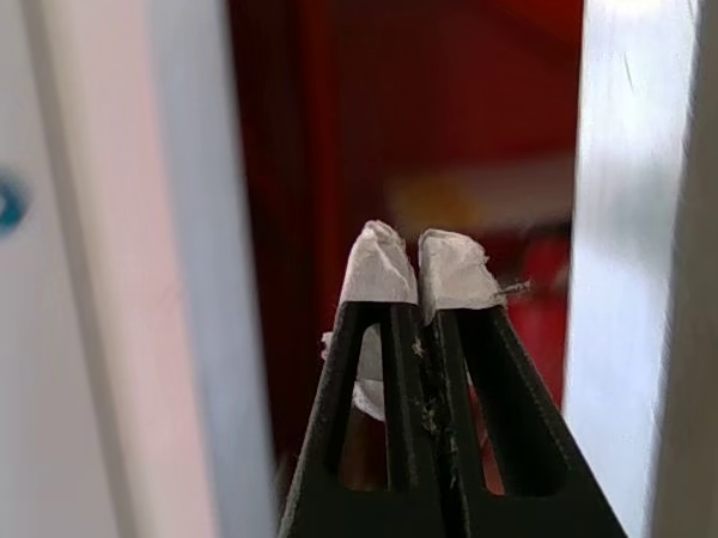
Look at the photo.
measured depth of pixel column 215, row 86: 37.0 centimetres.
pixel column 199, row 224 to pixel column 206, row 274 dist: 2.8 centimetres.
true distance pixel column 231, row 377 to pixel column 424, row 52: 25.6 centimetres.
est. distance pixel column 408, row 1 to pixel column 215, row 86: 19.5 centimetres.
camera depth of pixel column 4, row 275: 59.4 centimetres.
